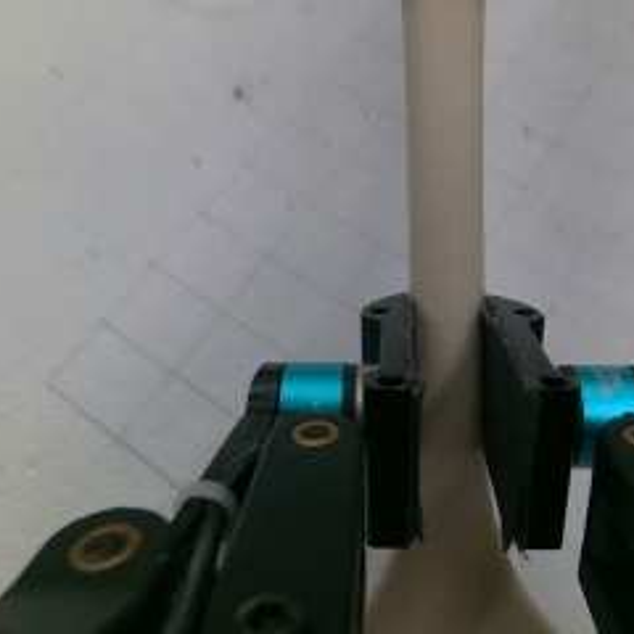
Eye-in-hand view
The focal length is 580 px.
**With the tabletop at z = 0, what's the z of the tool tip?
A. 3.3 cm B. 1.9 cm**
A

